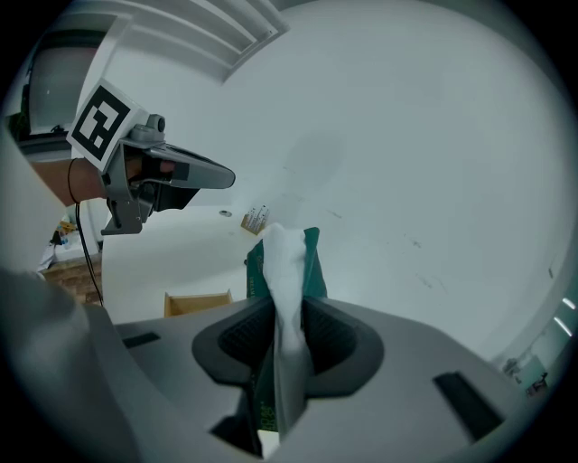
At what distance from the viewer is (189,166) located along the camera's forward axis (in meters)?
0.115

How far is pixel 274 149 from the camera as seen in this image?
20.72 inches

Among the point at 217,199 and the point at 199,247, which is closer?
the point at 199,247

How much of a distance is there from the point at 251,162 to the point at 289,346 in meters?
0.698

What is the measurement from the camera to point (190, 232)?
40.8cm

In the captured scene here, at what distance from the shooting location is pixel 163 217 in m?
0.396

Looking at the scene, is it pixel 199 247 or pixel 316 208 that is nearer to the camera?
pixel 199 247

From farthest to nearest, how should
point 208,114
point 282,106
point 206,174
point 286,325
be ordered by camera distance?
point 208,114
point 282,106
point 206,174
point 286,325

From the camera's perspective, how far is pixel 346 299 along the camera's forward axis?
440 mm

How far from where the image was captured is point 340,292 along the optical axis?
45.1cm

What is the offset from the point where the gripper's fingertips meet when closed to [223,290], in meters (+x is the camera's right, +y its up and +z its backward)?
(-0.158, -0.097, -0.196)

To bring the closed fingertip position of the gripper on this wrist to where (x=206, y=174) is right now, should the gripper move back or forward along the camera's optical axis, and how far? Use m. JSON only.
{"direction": "forward", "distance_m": 0.028}

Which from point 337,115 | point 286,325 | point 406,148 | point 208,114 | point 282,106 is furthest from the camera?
point 208,114

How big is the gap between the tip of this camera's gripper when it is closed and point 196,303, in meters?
0.217

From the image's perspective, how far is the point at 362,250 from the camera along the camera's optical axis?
1.296 ft

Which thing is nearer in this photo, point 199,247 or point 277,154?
point 199,247

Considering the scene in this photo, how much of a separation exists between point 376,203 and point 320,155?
0.239 meters

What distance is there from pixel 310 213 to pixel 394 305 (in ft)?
1.393

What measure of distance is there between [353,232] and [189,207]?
0.673 metres

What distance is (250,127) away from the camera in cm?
58.8

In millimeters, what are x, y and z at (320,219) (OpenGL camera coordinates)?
(104, 38, -464)

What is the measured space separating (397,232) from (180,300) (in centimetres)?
53.5

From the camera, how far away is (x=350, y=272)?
42.4 cm

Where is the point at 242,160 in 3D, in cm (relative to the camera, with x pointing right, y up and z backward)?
(-25.0, 36.6, -64.8)

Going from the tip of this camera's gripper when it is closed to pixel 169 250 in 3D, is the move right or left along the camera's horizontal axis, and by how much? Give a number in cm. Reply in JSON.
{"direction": "left", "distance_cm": 33.7}

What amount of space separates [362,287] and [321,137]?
52.5 cm

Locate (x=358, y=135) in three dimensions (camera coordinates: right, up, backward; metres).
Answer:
(0.210, 0.290, -0.341)
